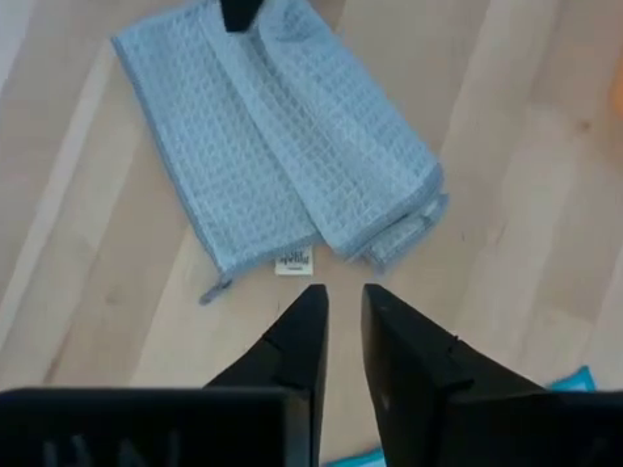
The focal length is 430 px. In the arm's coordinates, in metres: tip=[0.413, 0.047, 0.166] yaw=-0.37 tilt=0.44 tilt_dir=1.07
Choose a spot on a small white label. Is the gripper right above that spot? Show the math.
Small white label: pixel (294, 263)
Where the gripper would land: (305, 287)
Error right in the picture ≈ -0.007 m
Error up in the picture ≈ 0.015 m
Picture right, in the arm's axes = (cos(yaw), sin(yaw)) = (cos(-0.37), sin(-0.37)) = (0.932, -0.362)
Picture up, in the arm's axes = (-sin(yaw), cos(yaw)) = (0.362, 0.932)
Move = error right * picture right + error up * picture up = -0.007 * (0.932, -0.362) + 0.015 * (0.362, 0.932) = (-0.001, 0.017) m
Target = tip + move = (0.413, 0.047) + (-0.001, 0.017) = (0.412, 0.064) m
Length of the move = sqrt((-0.001)^2 + 0.017^2) = 0.017 m
Lined up (within 0.02 m)? 0.017 < 0.02, so yes
